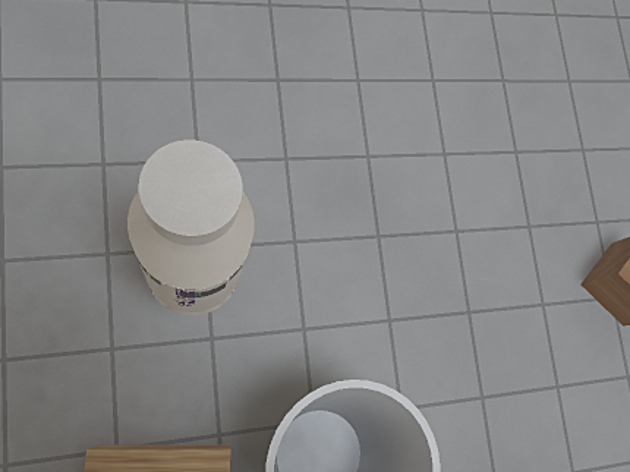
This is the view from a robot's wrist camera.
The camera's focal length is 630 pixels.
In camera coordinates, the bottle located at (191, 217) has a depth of 0.19 m.
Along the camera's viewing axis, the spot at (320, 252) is 0.34 m out.
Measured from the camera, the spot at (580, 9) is 0.41 m away.
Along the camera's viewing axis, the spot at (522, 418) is 0.33 m out.
